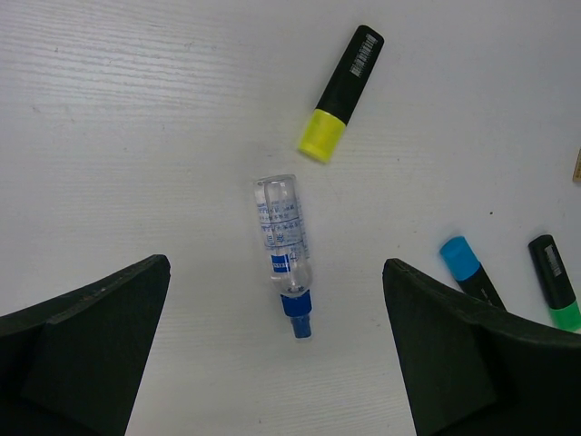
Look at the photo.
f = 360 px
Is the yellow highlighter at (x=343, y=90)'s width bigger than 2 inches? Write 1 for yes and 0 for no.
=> 0
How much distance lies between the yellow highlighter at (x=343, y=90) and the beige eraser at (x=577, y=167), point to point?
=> 10.0 inches
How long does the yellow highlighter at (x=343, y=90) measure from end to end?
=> Approximately 4.1 inches.
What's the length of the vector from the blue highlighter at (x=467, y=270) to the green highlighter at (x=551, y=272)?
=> Close to 3.9 inches.
